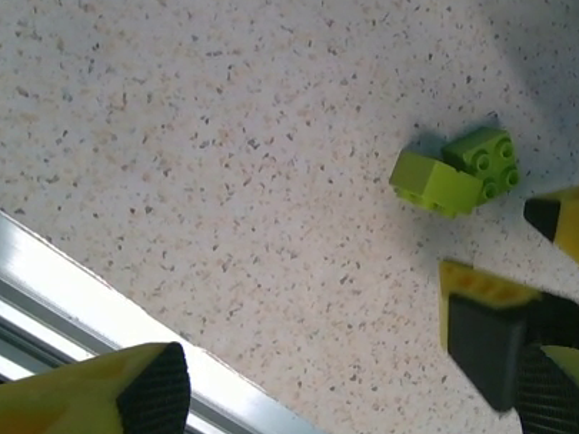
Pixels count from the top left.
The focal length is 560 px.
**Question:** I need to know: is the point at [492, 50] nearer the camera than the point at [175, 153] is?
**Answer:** No.

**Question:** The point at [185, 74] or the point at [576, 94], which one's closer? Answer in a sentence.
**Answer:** Depth-wise, of the point at [576, 94] and the point at [185, 74], the nearer is the point at [185, 74].

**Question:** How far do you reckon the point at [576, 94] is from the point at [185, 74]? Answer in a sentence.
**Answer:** Taking depth into account, the point at [576, 94] and the point at [185, 74] are 231 millimeters apart.

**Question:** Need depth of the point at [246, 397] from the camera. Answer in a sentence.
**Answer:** Along the camera's viewing axis, the point at [246, 397] is 287 millimeters out.

